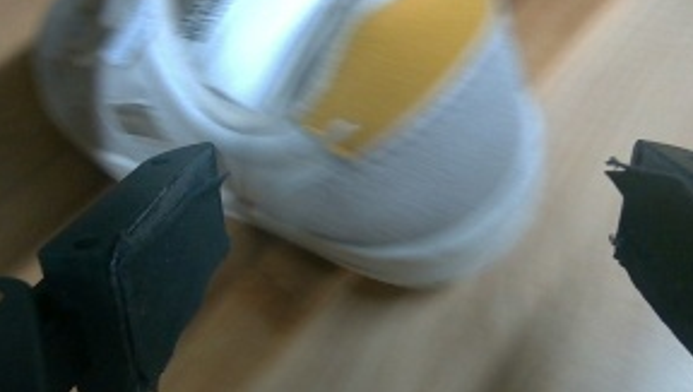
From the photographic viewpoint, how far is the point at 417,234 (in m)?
0.128

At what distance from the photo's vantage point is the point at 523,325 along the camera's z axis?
0.424 feet

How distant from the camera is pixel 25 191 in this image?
180mm

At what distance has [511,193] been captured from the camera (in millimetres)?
135

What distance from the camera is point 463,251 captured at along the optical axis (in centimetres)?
13.3

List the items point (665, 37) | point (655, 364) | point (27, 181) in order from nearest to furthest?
point (655, 364), point (665, 37), point (27, 181)

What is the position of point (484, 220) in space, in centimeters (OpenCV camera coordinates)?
(3.6, 0.6, 13.3)

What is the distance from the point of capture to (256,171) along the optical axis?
11.5 cm

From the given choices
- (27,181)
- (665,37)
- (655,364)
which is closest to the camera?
(655,364)

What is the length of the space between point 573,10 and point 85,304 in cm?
16.8

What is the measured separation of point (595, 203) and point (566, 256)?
0.71 inches

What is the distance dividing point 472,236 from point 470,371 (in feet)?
0.109

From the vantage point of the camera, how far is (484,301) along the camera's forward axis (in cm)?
13.4

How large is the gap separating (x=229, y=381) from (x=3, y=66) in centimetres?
16.0

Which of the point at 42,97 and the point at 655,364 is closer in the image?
the point at 655,364

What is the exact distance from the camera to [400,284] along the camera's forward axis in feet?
0.459

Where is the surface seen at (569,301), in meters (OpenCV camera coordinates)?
(0.057, 0.027, 0.129)

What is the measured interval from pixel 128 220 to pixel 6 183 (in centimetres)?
13.4

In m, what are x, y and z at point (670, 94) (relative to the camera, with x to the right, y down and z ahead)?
(0.098, -0.030, 0.149)

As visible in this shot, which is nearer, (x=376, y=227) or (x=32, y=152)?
(x=376, y=227)

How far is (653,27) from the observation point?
16.1 centimetres

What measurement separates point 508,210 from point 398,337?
1.75 inches

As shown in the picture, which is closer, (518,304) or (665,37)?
(518,304)
